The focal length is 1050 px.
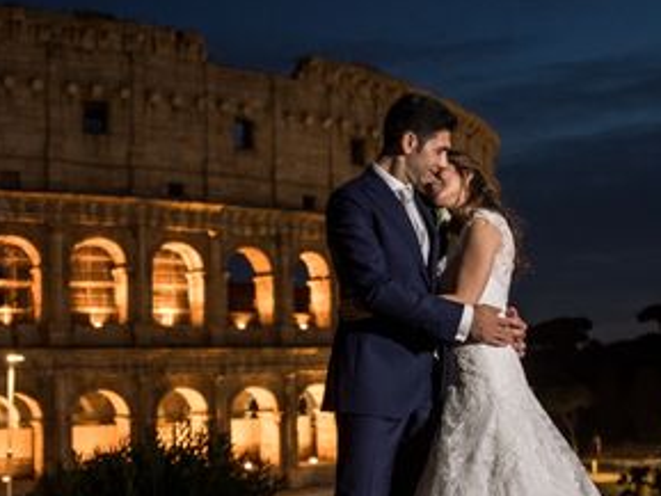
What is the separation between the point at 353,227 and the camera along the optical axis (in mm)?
4474

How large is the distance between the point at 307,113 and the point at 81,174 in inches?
295

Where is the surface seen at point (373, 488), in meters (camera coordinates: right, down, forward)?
(0.18, 1.01, 4.41)

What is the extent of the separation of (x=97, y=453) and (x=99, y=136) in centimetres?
1926

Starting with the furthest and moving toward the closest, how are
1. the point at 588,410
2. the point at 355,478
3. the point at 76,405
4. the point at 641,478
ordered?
1. the point at 588,410
2. the point at 76,405
3. the point at 641,478
4. the point at 355,478

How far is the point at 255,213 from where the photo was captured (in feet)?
98.3

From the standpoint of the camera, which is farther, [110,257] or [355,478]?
[110,257]

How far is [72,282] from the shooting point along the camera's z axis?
2780cm

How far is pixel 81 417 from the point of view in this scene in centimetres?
2901

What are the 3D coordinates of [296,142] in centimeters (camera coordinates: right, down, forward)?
(-104, -318, 3164)

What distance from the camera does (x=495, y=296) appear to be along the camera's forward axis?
15.3 ft

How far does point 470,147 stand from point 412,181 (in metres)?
34.3

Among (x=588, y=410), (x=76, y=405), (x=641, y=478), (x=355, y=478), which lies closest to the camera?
(x=355, y=478)

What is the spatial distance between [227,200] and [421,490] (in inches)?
1026

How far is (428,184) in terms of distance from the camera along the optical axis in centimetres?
474

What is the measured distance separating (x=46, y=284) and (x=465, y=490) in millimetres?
24120

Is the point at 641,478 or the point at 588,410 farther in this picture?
the point at 588,410

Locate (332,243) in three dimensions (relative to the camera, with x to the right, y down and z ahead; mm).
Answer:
(10, -20, 4571)

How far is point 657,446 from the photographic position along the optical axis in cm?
5292

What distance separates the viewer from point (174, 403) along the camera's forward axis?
29.7 metres

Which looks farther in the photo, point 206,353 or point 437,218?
point 206,353

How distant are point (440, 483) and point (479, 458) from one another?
0.62 feet

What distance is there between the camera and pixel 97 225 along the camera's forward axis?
1087 inches
